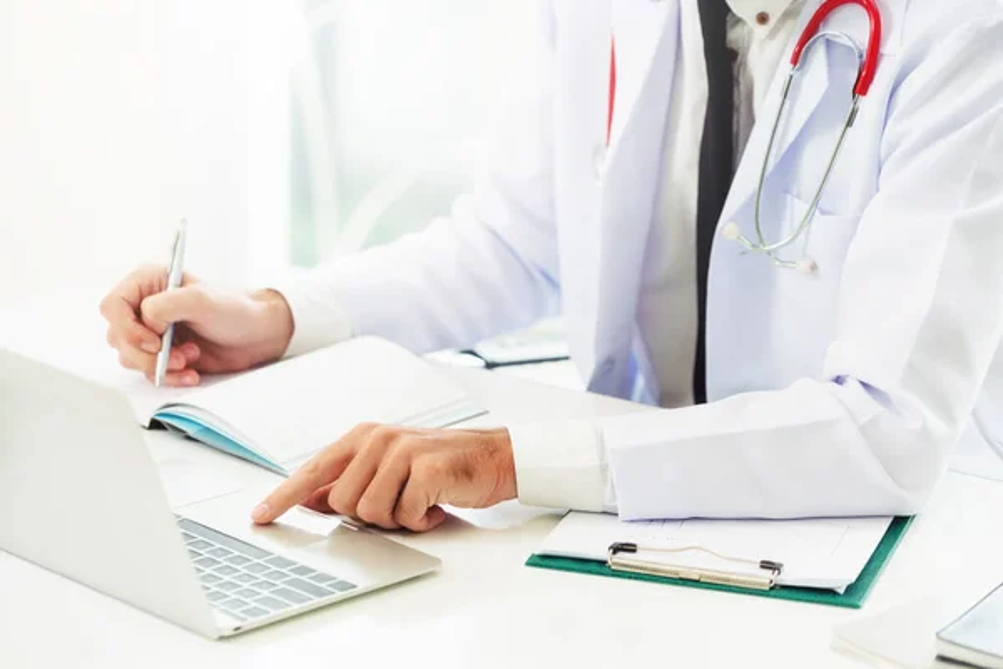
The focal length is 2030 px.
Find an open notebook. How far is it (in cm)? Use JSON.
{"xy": [311, 402], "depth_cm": 157.8}
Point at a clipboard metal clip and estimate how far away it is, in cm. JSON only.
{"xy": [692, 572], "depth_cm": 127.7}
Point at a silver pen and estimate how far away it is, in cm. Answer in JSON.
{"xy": [171, 285], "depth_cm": 170.2}
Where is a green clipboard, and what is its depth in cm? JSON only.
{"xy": [781, 591], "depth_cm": 125.8}
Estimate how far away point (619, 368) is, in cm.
182.9
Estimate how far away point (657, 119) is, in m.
1.736
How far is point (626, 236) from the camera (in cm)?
175.4
